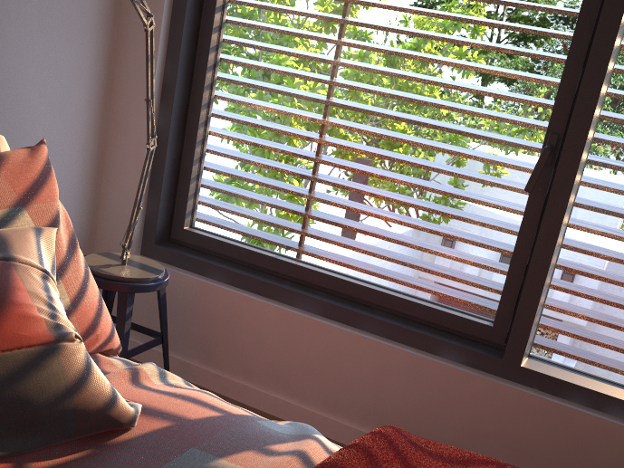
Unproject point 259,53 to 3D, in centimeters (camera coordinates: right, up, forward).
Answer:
(-19, 66, 300)

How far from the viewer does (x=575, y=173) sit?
245 centimetres

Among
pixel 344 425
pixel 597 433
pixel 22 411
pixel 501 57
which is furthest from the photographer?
pixel 344 425

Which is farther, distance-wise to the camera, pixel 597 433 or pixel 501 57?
pixel 501 57

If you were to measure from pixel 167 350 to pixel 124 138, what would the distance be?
0.84 m

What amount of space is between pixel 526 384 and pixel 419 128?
928 mm

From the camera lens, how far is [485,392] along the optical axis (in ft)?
8.53

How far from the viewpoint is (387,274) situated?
2890 mm

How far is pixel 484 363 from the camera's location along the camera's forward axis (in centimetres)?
264

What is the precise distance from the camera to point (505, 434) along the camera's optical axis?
8.49 feet

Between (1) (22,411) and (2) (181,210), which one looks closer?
(1) (22,411)

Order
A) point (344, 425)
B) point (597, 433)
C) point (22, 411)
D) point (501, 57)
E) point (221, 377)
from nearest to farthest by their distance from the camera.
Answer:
point (22, 411), point (597, 433), point (501, 57), point (344, 425), point (221, 377)

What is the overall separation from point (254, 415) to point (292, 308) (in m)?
1.03

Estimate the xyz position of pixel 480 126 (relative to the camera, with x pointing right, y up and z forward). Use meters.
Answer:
(0.55, 0.35, 2.68)

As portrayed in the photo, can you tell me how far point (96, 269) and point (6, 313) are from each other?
1.17 meters

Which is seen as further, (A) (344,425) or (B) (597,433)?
(A) (344,425)

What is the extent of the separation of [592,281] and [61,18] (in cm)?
197

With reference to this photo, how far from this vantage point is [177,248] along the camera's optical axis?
3.17m

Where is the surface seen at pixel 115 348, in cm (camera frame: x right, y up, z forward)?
(-51, -30, 207)

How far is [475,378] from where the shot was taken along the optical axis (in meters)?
2.61

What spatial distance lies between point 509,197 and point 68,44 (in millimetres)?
1599

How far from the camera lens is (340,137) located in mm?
2904

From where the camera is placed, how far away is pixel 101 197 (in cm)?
319
